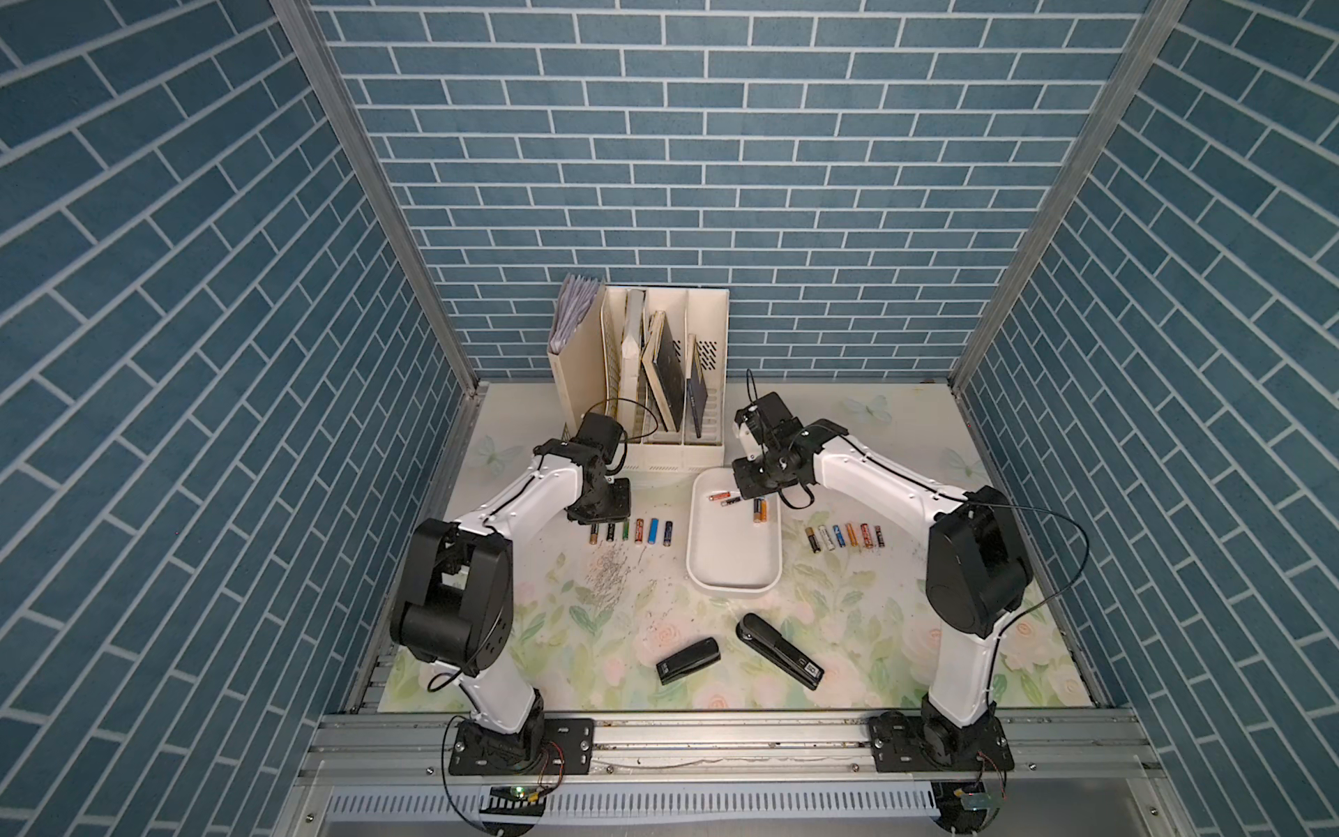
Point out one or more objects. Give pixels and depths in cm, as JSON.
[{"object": "aluminium front rail", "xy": [338, 748], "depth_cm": 75.9}, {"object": "white ribbed cable duct", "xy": [342, 803], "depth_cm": 71.1}, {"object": "small black stapler", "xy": [705, 653], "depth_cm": 80.0}, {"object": "purple paper stack folder", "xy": [580, 292], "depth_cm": 96.7}, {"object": "black framed tablet board", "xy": [663, 372], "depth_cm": 99.3}, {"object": "dark small notebook", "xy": [697, 394], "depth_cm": 119.8}]
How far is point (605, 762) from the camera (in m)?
0.741
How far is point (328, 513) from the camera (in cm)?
78.3
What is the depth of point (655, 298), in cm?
103.4
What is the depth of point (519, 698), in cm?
63.0
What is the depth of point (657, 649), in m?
0.846
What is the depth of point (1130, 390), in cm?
78.0
